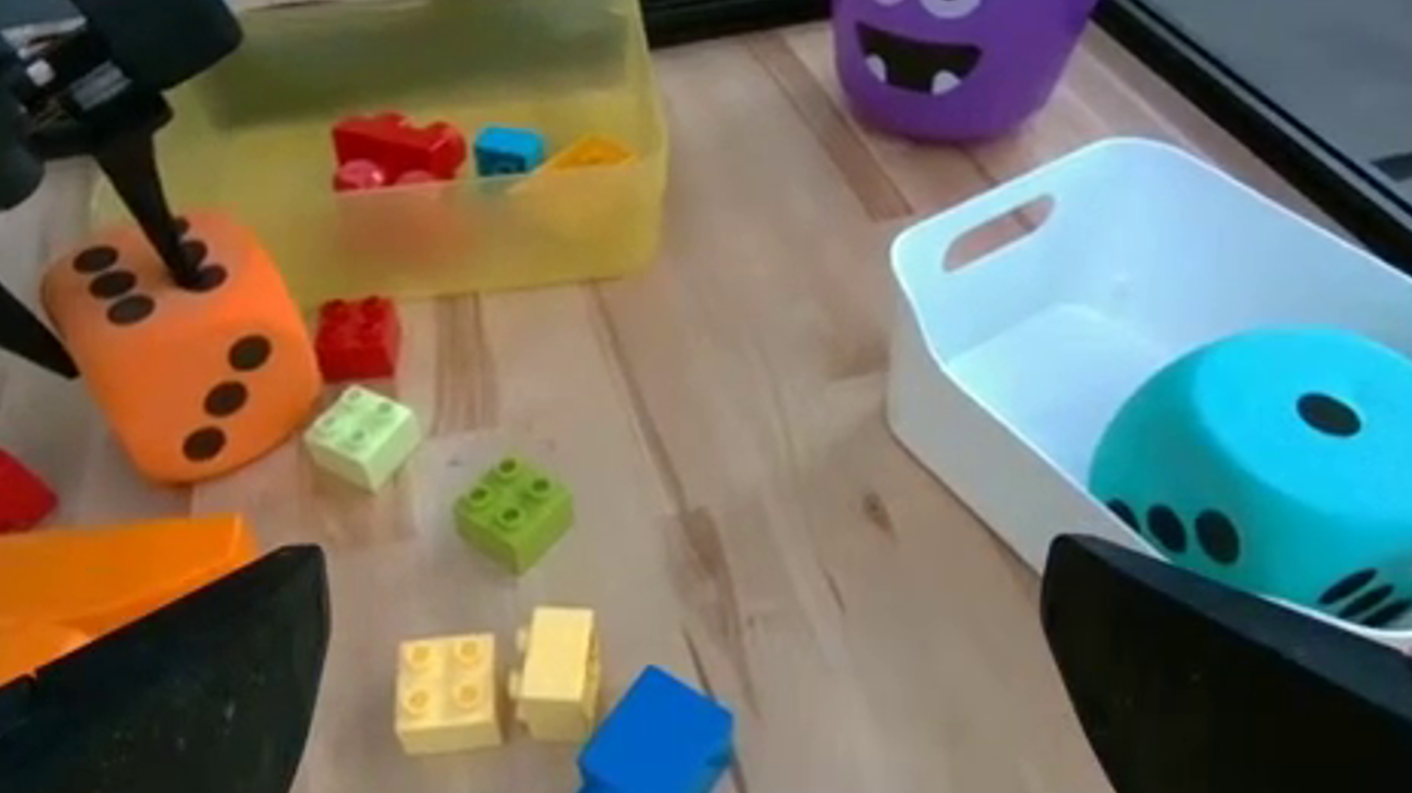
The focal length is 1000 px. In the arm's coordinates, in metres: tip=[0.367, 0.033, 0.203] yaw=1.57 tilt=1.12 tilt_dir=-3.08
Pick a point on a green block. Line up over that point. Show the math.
Green block: at (516, 507)
Going straight down, the gripper lands: below the picture
Offset right in the picture: about -0.071 m
Offset up in the picture: about 0.164 m
Picture right, in the arm's axes = (cos(yaw), sin(yaw)) = (cos(1.57), sin(1.57)) = (0.001, 1.000)
Picture up, in the arm's axes = (-sin(yaw), cos(yaw)) = (-1.000, 0.001)
Move = offset right * picture right + offset up * picture up = -0.071 * (0.001, 1.000) + 0.164 * (-1.000, 0.001) = (-0.164, -0.071) m
Target = tip + move = (0.367, 0.033) + (-0.164, -0.071) = (0.203, -0.038) m
Distance to move = sqrt((-0.164)^2 + (-0.071)^2) = 0.179 m
Lined up to begin with (within 0.02 m)? 0.179 >= 0.02, so no
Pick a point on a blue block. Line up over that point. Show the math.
Blue block: at (660, 748)
Going straight down, the gripper lands: below the picture
Offset right in the picture: about -0.021 m
Offset up in the picture: about 0.068 m
Picture right, in the arm's axes = (cos(yaw), sin(yaw)) = (cos(1.57), sin(1.57)) = (0.001, 1.000)
Picture up, in the arm's axes = (-sin(yaw), cos(yaw)) = (-1.000, 0.001)
Move = offset right * picture right + offset up * picture up = -0.021 * (0.001, 1.000) + 0.068 * (-1.000, 0.001) = (-0.068, -0.021) m
Target = tip + move = (0.367, 0.033) + (-0.068, -0.021) = (0.299, 0.012) m
Distance to move = sqrt((-0.068)^2 + (-0.021)^2) = 0.071 m
Lined up to begin with (within 0.02 m)? 0.071 >= 0.02, so no
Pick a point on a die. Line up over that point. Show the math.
Die: at (1297, 462)
Going straight down, the gripper lands: below the picture
Offset right in the picture: about 0.162 m
Offset up in the picture: about 0.120 m
Picture right, in the arm's axes = (cos(yaw), sin(yaw)) = (cos(1.57), sin(1.57)) = (0.001, 1.000)
Picture up, in the arm's axes = (-sin(yaw), cos(yaw)) = (-1.000, 0.001)
Move = offset right * picture right + offset up * picture up = 0.162 * (0.001, 1.000) + 0.120 * (-1.000, 0.001) = (-0.120, 0.162) m
Target = tip + move = (0.367, 0.033) + (-0.120, 0.162) = (0.247, 0.195) m
Distance to move = sqrt((-0.120)^2 + 0.162^2) = 0.202 m
Lined up to begin with (within 0.02 m)? 0.202 >= 0.02, so no
